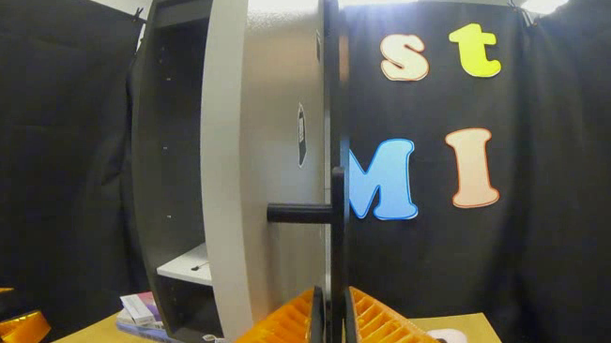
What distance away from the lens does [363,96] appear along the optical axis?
959 mm

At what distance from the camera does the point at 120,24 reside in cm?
132.0

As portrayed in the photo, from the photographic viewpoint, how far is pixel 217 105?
3.91 inches

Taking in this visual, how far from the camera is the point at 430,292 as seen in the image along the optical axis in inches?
34.91

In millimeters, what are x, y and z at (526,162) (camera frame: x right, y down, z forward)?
(737, -23, 809)

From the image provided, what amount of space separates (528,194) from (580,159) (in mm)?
242

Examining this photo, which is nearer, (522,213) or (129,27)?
(522,213)

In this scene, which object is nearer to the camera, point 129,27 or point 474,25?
point 474,25

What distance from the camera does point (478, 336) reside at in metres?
0.665

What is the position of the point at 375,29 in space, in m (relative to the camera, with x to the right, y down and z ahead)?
(0.251, -0.590, 0.967)

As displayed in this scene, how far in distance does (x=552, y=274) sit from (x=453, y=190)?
0.476 meters

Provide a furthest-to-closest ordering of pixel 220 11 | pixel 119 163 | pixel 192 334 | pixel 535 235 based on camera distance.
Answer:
pixel 119 163, pixel 535 235, pixel 192 334, pixel 220 11

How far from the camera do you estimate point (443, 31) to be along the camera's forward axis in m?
0.913

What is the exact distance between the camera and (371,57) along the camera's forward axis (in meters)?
0.963

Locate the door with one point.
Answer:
[252, 139]

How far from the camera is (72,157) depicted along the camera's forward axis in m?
1.069

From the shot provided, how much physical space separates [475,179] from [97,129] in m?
1.638

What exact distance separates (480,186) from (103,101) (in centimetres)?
171.6
